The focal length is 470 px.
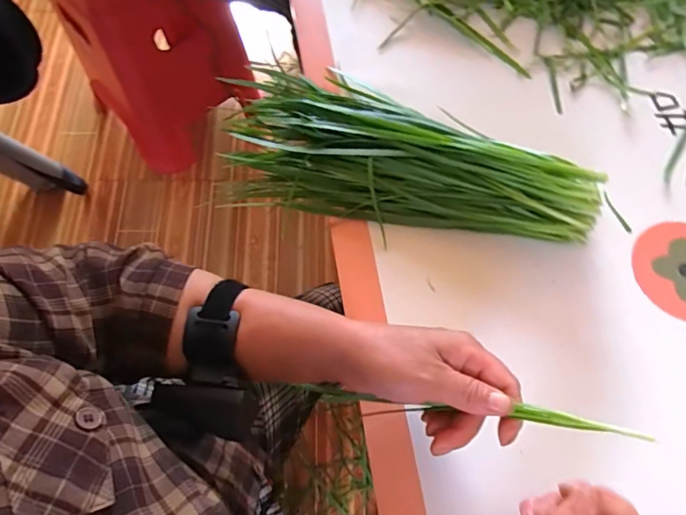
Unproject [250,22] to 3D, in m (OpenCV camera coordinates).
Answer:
(-0.279, -0.710, 1.426)

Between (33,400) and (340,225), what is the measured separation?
262 millimetres

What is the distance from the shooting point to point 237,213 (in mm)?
1228

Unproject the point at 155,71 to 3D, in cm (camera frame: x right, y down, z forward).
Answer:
(-41.6, -41.2, 104.8)

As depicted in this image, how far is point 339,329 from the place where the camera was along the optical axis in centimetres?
31.0

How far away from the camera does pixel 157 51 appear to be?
3.279ft

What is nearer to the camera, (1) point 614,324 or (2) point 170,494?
(2) point 170,494

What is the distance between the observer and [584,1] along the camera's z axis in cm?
51.8

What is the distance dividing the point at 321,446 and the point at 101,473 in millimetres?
827

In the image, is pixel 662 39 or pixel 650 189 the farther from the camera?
pixel 662 39

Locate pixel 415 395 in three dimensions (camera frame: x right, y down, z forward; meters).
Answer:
(0.046, 0.088, 0.299)

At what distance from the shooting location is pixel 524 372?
381 millimetres

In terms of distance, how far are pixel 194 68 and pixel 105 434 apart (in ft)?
3.194

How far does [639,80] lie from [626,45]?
0.160ft

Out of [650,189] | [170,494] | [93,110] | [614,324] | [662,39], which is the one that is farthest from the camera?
[93,110]

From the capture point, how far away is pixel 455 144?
0.400 metres

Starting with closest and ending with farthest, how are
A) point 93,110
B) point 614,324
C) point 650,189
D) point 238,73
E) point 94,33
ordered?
1. point 614,324
2. point 650,189
3. point 94,33
4. point 238,73
5. point 93,110

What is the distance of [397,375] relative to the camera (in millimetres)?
294

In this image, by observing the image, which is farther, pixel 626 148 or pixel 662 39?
pixel 662 39

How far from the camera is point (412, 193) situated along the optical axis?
1.355 feet

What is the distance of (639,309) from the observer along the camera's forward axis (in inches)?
15.84

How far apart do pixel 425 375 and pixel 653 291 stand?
255 mm

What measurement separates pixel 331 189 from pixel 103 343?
22.3 centimetres
